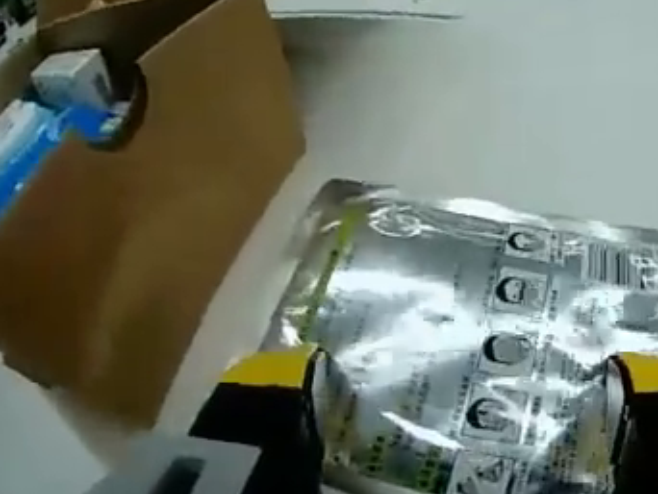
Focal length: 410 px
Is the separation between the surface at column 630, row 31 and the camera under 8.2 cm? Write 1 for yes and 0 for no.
0
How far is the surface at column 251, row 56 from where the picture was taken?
The camera is 14.1 cm from the surface at column 251, row 56.
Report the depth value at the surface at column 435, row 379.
I'd estimate 12.5 cm.
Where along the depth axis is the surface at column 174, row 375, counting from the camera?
I'd say 14.9 cm.
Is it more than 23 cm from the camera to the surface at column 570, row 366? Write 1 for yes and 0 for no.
0
